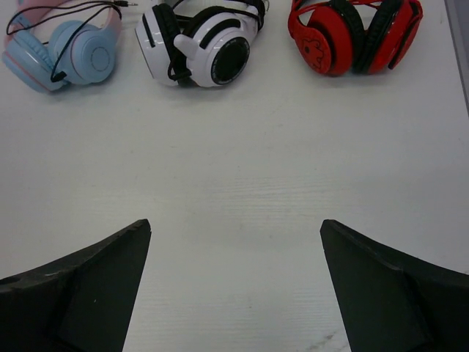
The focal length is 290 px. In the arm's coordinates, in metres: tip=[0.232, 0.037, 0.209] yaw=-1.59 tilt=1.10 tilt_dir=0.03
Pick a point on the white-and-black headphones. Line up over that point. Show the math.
White-and-black headphones: at (202, 49)
Where the gripper would land: (255, 241)
Gap right in the image ≈ -0.051 m
Gap up in the image ≈ 0.214 m
Image right, in the arm's axes = (cos(yaw), sin(yaw)) = (cos(-1.59), sin(-1.59)) = (-0.019, -1.000)
Image up, in the arm's axes = (-sin(yaw), cos(yaw)) = (1.000, -0.019)
Move = gap right · image right + gap up · image up = -0.051 · (-0.019, -1.000) + 0.214 · (1.000, -0.019) = (0.215, 0.047) m
New position = tip + move = (0.232, 0.037) + (0.215, 0.047) = (0.447, 0.084) m
Length of the move = √(0.215² + 0.047²) = 0.220 m
Lined up already (within 0.02 m)? 0.220 ≥ 0.02, so no
